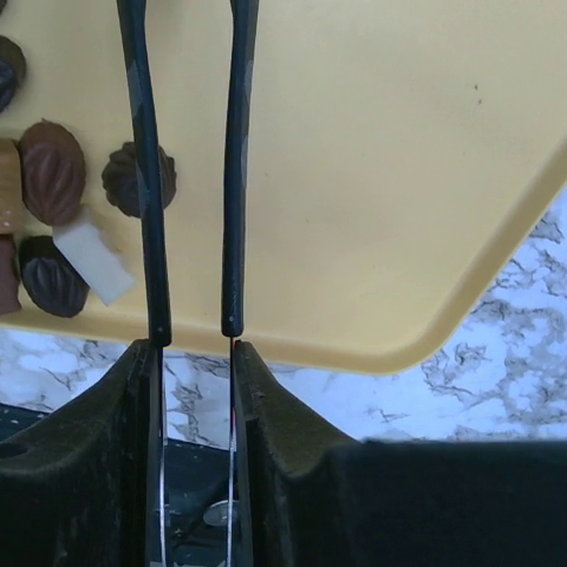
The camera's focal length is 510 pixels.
Would a gripper starting at the left edge of the image have less or more risk of hitting the tray at (436, 106) than one at the right edge? Return JSON. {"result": "less"}
If the left and right halves of the photo were swapped, would the part of the tray at (436, 106) end up in the right half? Return JSON. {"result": "no"}
